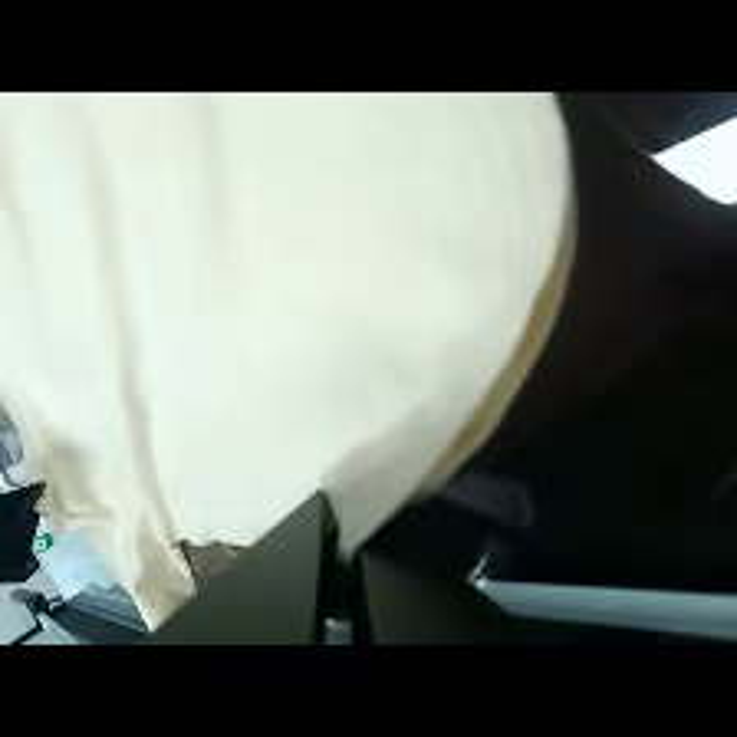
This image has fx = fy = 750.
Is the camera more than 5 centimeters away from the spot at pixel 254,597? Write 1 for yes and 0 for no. 1
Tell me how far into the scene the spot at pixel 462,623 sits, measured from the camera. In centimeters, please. 10.4 centimeters
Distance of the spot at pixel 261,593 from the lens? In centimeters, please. 11.3 centimeters
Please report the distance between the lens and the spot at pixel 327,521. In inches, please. 5.8 inches
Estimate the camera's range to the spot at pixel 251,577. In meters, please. 0.119 meters
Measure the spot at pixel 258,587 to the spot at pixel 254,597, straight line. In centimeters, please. 0.4 centimeters
